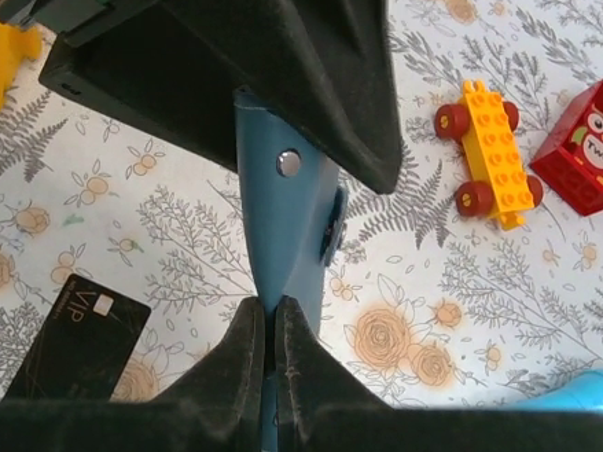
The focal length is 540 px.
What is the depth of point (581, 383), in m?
0.366
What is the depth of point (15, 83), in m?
0.346
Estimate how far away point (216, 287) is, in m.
0.347
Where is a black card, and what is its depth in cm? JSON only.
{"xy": [88, 337], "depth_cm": 31.8}
